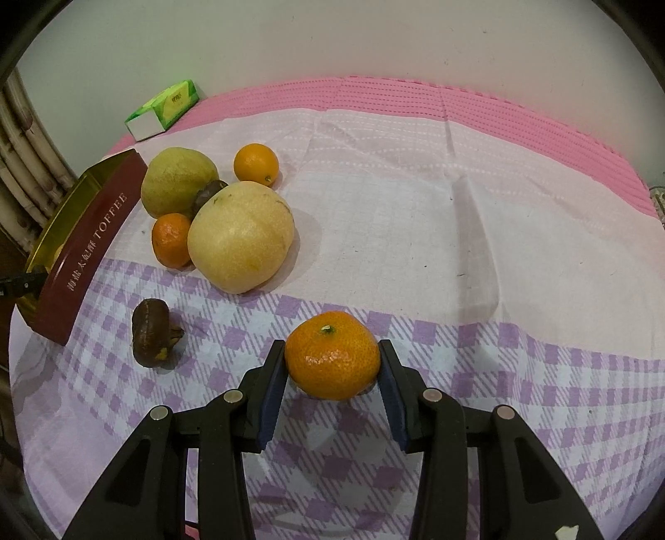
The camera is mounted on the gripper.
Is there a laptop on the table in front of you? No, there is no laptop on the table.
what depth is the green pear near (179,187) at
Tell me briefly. The camera is 6.0 inches from the green pear near (179,187).
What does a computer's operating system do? It manages the computer's hardware and lets other programs run on it.
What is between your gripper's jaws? An orange citrus fruit
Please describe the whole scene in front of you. I see a table covered with a cloth that has pink, white and purple checked areas, with several fruits on it. A brown box with a gold interior sits on the left, and a small green and white box lies near the far edge. My black gripper is in the foreground with a round orange fruit between its jaws.
